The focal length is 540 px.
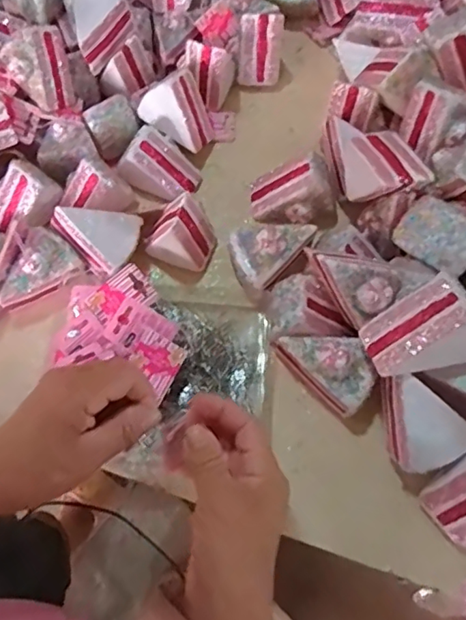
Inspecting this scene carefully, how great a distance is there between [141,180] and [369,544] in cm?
42.2

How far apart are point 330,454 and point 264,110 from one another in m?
0.431

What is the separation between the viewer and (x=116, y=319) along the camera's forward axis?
0.531m

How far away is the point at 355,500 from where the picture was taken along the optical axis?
0.535 meters

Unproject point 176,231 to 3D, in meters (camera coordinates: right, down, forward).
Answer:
(-0.057, -0.078, 0.529)

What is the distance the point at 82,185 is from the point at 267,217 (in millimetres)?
213

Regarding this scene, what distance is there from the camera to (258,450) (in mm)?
366

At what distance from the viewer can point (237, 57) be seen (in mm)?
659

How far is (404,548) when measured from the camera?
1.724 feet

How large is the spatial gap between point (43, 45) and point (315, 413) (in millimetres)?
493

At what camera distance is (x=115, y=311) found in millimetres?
536

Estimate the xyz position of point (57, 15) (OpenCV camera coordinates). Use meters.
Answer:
(-0.234, -0.394, 0.660)

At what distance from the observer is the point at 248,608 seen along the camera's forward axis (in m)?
0.316

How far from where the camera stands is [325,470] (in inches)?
21.08

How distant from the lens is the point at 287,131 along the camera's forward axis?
0.707 metres

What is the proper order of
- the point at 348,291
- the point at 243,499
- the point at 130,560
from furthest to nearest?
the point at 130,560 → the point at 348,291 → the point at 243,499

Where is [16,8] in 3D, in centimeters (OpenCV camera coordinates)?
(-27.2, -38.0, 61.7)

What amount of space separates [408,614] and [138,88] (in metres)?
0.725

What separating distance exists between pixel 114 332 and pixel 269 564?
0.885 ft

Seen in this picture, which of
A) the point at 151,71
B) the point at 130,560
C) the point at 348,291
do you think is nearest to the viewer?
the point at 348,291

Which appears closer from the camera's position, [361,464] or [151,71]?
[361,464]

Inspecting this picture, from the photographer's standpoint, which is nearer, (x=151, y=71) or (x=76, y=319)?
(x=76, y=319)

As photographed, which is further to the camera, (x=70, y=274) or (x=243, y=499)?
(x=70, y=274)
